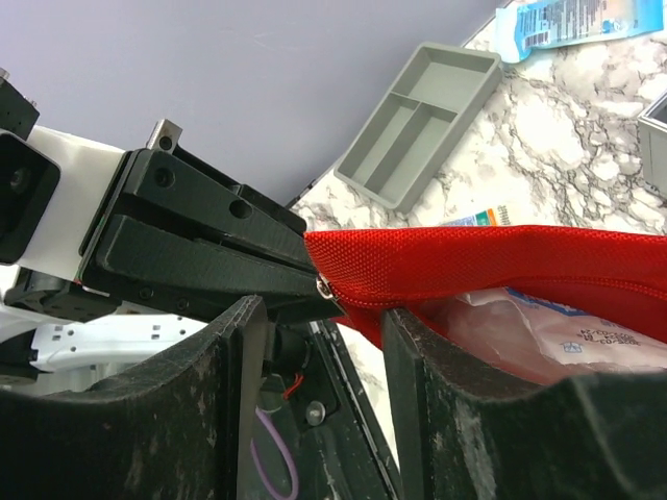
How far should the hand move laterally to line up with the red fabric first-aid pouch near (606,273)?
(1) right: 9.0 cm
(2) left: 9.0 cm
1
